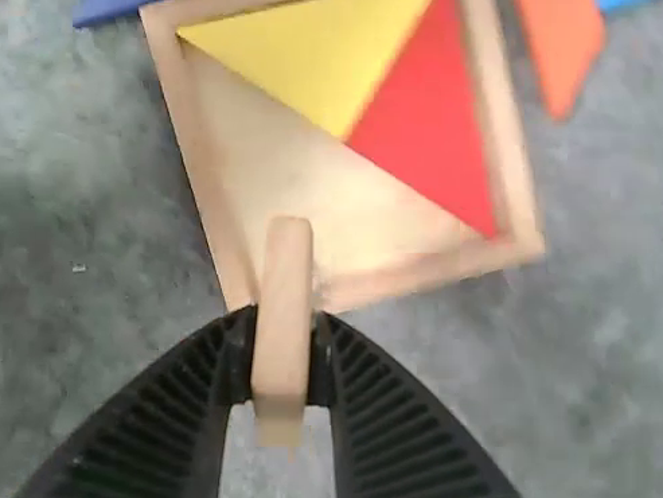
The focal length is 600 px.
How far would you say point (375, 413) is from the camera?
100 mm

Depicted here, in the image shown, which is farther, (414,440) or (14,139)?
(14,139)

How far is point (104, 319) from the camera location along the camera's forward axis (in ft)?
0.763

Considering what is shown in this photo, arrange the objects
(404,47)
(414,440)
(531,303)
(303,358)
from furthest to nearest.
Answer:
(531,303), (404,47), (303,358), (414,440)

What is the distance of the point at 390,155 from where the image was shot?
0.740 ft

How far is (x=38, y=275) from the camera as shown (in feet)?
0.749

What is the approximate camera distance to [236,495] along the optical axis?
0.246 metres

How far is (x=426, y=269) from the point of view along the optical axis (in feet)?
0.776

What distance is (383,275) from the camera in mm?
238

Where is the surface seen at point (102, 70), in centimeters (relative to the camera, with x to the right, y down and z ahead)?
(-8.5, -6.6, 22.3)

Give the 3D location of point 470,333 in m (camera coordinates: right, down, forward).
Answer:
(0.056, 0.034, 0.246)

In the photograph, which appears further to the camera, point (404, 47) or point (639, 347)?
point (639, 347)

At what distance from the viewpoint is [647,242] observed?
0.812ft

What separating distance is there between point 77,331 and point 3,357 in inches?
1.15

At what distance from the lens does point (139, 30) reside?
222 mm

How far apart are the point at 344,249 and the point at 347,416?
0.454ft

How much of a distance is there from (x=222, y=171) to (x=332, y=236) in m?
0.049

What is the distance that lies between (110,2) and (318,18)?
73mm

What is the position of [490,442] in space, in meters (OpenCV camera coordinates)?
(0.065, 0.079, 0.252)

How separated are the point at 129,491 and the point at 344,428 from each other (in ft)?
0.109

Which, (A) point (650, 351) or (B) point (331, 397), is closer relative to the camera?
(B) point (331, 397)

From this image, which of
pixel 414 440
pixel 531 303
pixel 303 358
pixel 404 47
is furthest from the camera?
pixel 531 303

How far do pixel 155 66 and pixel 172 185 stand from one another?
43 mm
